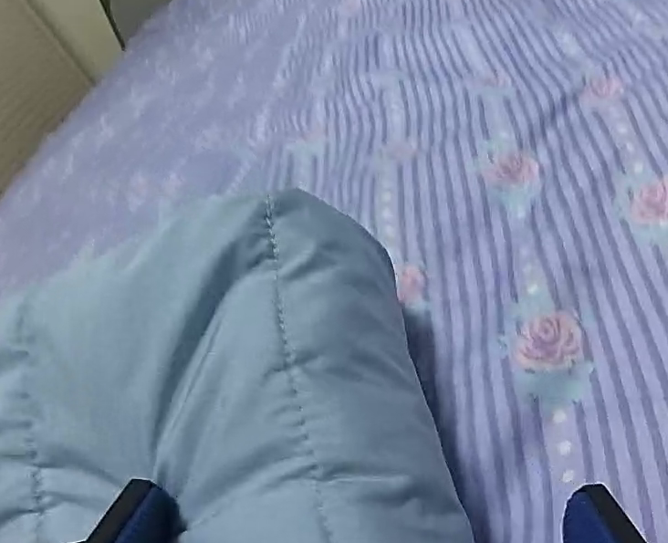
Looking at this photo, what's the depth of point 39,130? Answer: roughly 1.933 m
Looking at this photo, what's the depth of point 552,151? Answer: roughly 0.213 m
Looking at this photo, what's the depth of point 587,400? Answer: roughly 0.143 m
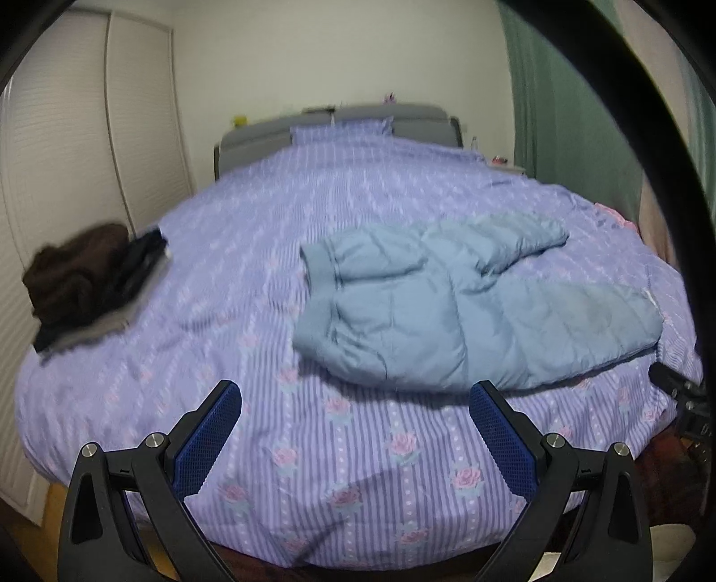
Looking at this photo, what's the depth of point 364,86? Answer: roughly 1.703 m
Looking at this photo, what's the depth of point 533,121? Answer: roughly 1.418 m
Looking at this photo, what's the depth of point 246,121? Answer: roughly 1.800 m
